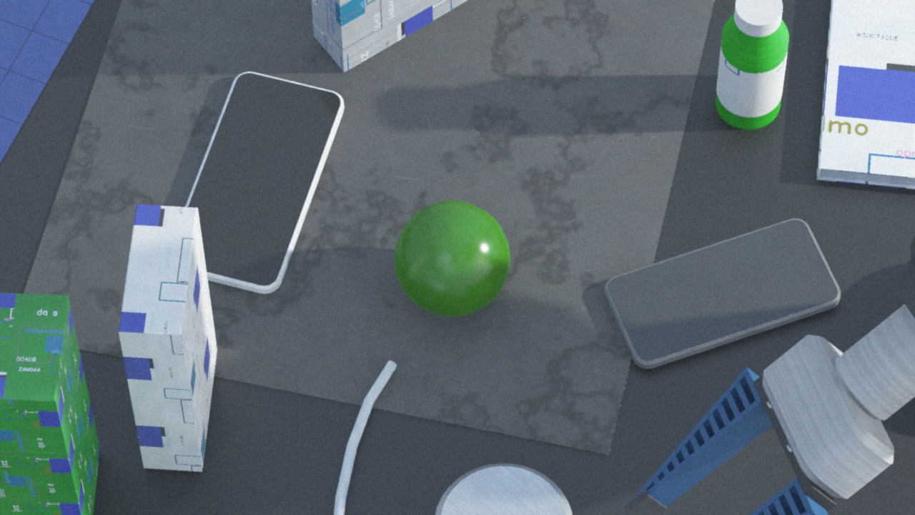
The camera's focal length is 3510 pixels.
What's the distance between the bottle located at [752, 64] and the ball located at [452, 258]? (Unit: centimeters)
=> 24
Could you estimate how far the ball located at [452, 258] is from the camera? (Unit: centimeters)
=> 219
camera to the bottle located at [752, 64] distance pls
(Unit: centimeters)
=> 225
Length of the straight line joining the phone located at [261, 177] and pixel [153, 136]? (Unit: centimeters)
=> 8
Find the depth of the phone located at [261, 177]. (Unit: centimeters)
=> 229
the depth at pixel [133, 199]? (Unit: centimeters)
=> 229
Tell me if pixel [907, 161] is nearer to the camera than 100 cm.
=> no
Estimate depth: pixel [46, 493]. (Unit: centimeters)
=> 210
